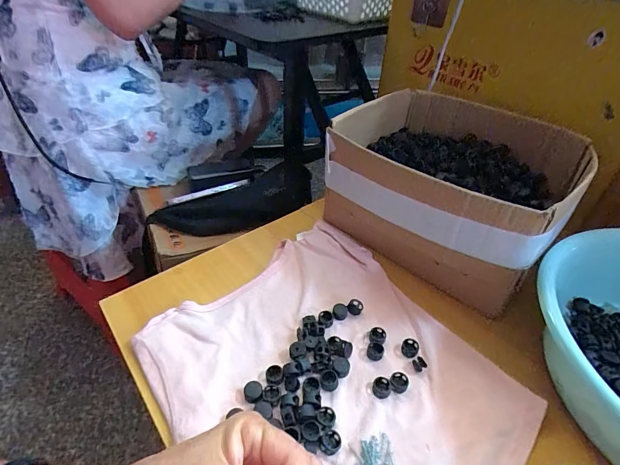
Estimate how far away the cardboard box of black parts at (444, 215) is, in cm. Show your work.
Edge pixels: (338, 115), (553, 243)
Physical size ≈ 34.0 cm
Size in the image = √((553 − 338)² + (243 − 115)²) = 250 px
Focal length ≈ 350 px
Depth = focal length × physical size ÷ size in the image = 350 × 34.0 ÷ 250 = 47.6 cm
